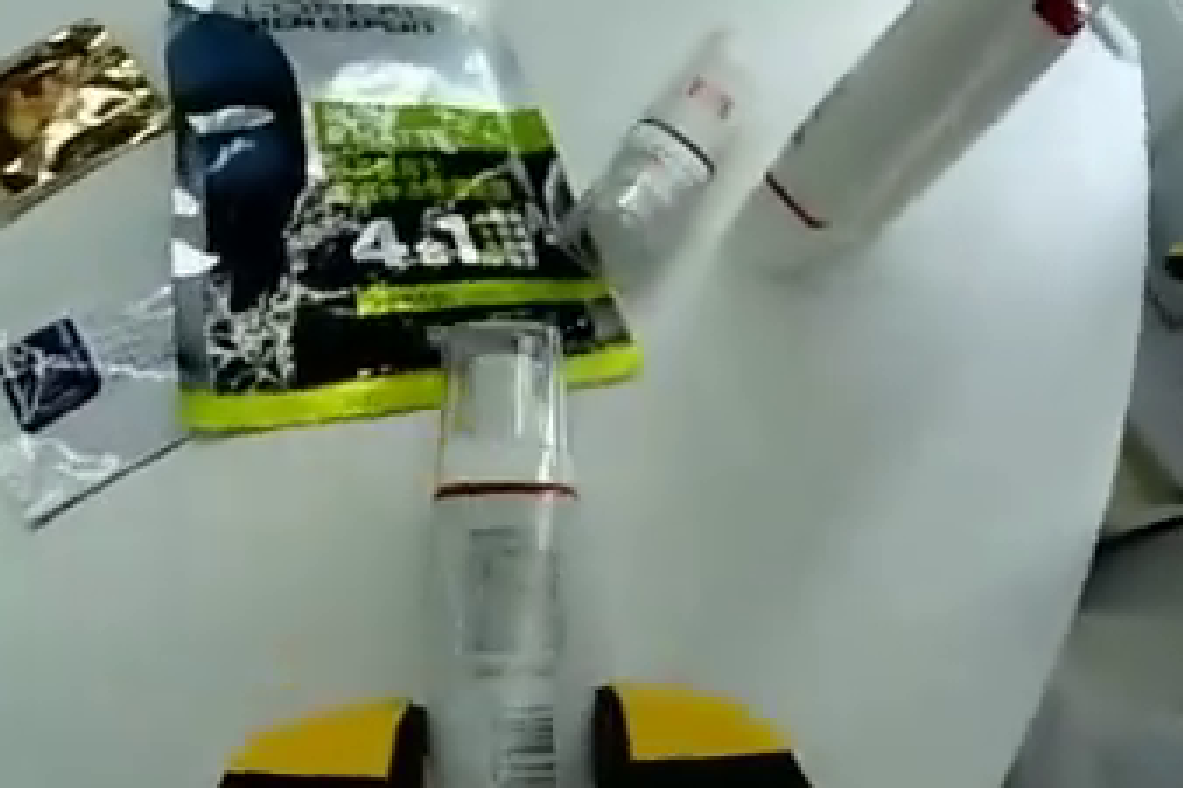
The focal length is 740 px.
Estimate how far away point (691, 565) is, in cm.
17.8
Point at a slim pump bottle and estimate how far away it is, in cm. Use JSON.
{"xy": [502, 600], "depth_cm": 11.7}
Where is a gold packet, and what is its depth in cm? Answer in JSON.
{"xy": [47, 103], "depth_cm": 18.3}
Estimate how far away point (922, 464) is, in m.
0.219
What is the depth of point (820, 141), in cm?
18.6
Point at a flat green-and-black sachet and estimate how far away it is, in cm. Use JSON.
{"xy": [365, 197], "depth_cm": 19.7}
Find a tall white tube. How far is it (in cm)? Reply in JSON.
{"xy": [925, 40], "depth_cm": 14.5}
